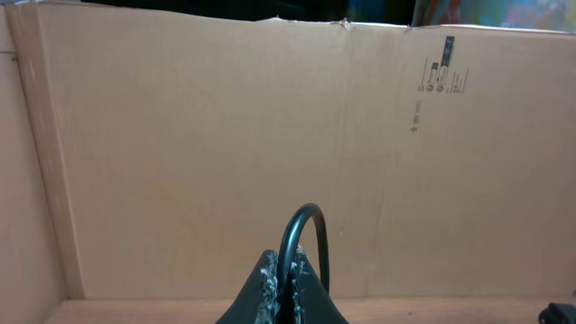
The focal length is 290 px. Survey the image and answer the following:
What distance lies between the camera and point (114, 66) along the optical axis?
0.645 metres

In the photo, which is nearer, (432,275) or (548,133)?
(548,133)

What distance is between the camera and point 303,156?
0.734 metres

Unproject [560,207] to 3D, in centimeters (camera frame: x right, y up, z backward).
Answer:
(77.3, -12.7, -82.5)

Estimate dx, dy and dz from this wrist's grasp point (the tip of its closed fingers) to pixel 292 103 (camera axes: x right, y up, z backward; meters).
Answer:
(0.010, 0.175, -0.597)

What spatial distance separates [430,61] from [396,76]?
0.086m

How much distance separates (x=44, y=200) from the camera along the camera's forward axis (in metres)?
0.751

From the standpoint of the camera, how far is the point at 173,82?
663 mm

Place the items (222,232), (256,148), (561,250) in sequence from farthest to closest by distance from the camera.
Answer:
(561,250) > (222,232) > (256,148)

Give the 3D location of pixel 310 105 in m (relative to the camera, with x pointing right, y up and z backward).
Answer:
(0.050, 0.136, -0.697)

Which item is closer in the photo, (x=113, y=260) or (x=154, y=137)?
(x=154, y=137)

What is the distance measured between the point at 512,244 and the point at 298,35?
33.62 inches

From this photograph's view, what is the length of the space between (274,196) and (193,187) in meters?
0.210

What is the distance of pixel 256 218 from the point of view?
0.780 m

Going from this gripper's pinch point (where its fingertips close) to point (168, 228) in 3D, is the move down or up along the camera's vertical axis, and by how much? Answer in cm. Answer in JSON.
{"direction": "down", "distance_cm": 14.0}

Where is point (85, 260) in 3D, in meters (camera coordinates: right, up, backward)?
(-0.554, -0.267, -0.789)

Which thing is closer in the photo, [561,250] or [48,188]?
[48,188]

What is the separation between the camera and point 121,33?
0.627 metres

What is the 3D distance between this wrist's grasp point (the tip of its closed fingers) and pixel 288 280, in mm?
14

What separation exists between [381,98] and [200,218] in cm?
55.0

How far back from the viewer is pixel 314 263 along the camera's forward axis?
83.3cm

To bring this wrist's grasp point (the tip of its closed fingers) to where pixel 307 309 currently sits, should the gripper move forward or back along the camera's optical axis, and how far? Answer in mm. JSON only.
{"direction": "back", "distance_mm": 36}

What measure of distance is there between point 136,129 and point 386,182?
637 millimetres

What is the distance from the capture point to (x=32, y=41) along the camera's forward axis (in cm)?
62.2

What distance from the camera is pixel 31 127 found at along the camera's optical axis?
2.276ft

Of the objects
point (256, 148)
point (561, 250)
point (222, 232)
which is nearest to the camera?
point (256, 148)

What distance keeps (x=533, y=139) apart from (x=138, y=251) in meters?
1.091
